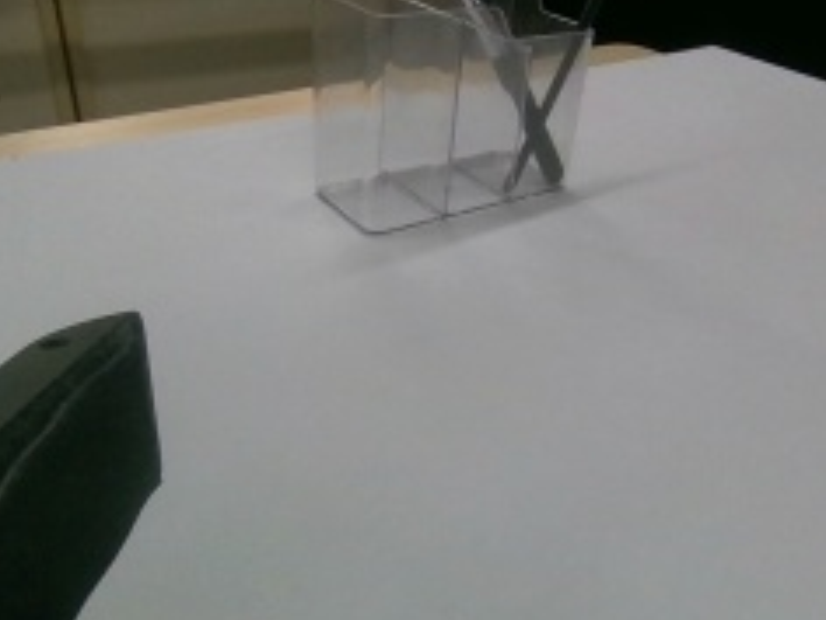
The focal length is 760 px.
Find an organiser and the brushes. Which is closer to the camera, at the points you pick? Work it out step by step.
Organiser: at (446, 99), depth ≈ 33.8 cm
Brushes: at (540, 127), depth ≈ 38.0 cm
Depths: 33.8 < 38.0
Closer to the camera: organiser
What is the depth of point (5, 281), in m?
0.301
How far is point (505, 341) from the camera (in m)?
0.292
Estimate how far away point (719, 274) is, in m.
0.348
